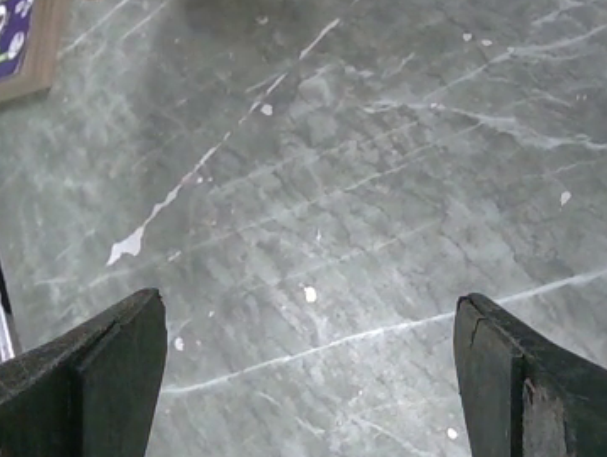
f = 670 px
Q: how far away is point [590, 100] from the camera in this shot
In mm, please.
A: 268 mm.
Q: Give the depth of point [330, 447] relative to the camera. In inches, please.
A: 12.2 in.
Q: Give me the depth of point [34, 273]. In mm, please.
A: 489 mm.
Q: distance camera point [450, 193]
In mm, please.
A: 299 mm.
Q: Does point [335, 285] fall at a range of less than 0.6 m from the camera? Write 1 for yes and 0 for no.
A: 1
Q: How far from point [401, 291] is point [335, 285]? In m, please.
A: 0.037 m.
